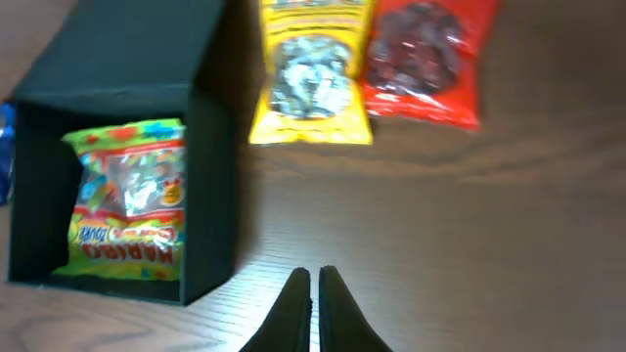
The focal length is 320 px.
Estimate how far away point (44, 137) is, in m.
0.329
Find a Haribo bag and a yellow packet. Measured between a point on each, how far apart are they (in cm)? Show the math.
Haribo bag: at (428, 34), depth ≈ 26.2 cm
Yellow packet: at (314, 29), depth ≈ 28.5 cm
Difference across the image ≈ 9.6 cm
Depth difference = 28.5 − 26.2 = 2.3 cm
Total distance = √(difference across the image² + depth difference²) = √(9.6² + 2.3²) = 9.9 cm
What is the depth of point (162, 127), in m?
0.334
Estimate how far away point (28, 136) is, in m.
0.315
